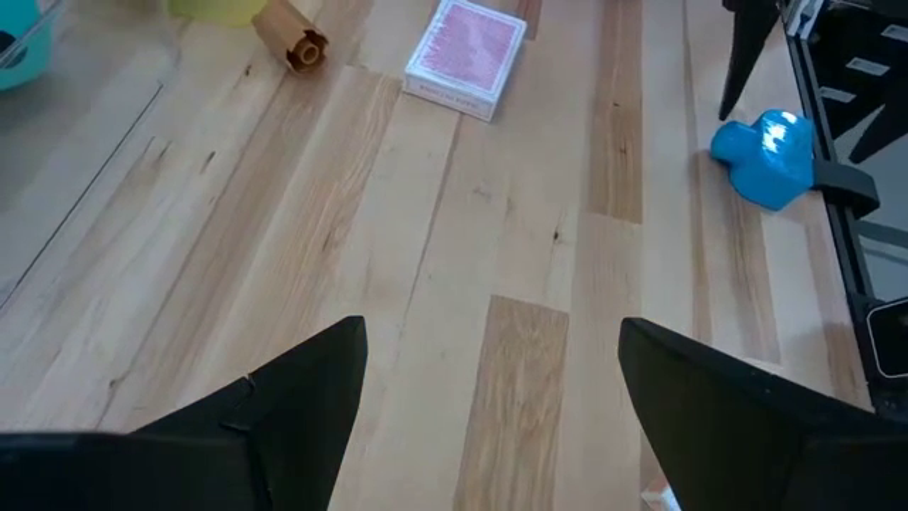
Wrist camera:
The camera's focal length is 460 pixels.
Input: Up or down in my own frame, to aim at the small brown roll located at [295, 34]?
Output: Up.
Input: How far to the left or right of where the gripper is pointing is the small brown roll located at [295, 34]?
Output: Left: 4.5 in.
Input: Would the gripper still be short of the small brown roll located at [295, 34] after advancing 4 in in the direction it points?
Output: Yes.
